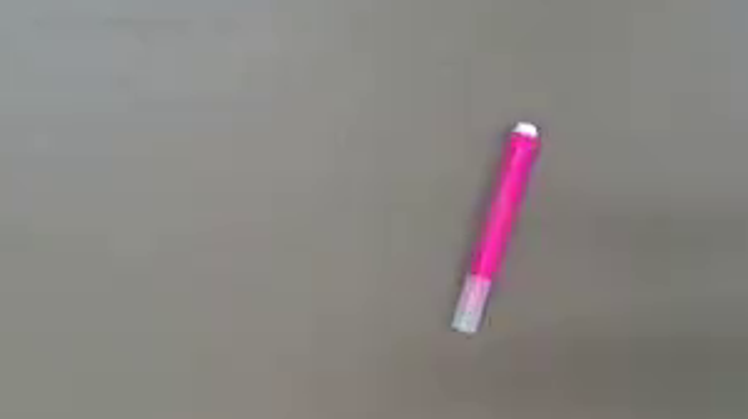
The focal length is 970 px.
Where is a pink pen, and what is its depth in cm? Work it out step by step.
Pixel: (527, 138)
Endpoints: (464, 333), (530, 124)
Apparent size = sqrt((530 - 464)^2 + (333 - 124)^2) = 219 px
True size ≈ 13.4 cm
Depth = focal length * true size / apparent size = 970 * 13.4 / 219 = 59.4 cm
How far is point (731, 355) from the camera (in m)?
0.61
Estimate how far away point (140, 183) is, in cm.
60.4
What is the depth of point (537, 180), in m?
0.59
